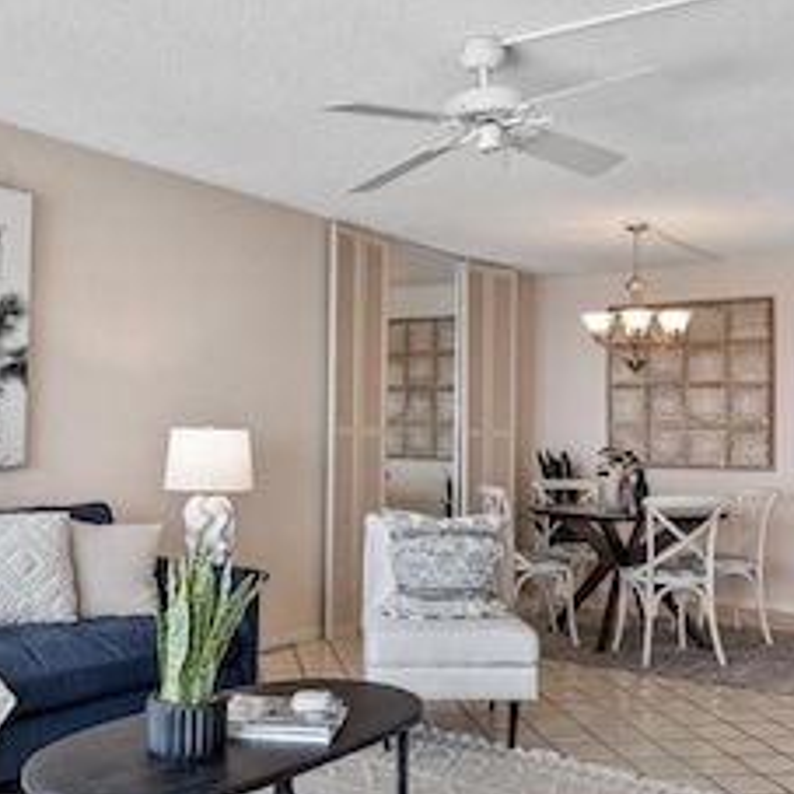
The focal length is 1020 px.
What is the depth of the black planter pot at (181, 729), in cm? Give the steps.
Edge pixels: (146, 729), (227, 729)
Real size ≈ 19.0 cm
Size in the image = 227 - 146 = 81 px
Depth = focal length * real size / size in the image = 1020 * 19.0 / 81 = 239.3 cm
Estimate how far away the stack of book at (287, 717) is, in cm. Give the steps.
Edge pixels: (225, 715), (347, 715)
Real size ≈ 31.5 cm
Size in the image = 347 - 225 = 122 px
Depth = focal length * real size / size in the image = 1020 * 31.5 / 122 = 263.4 cm
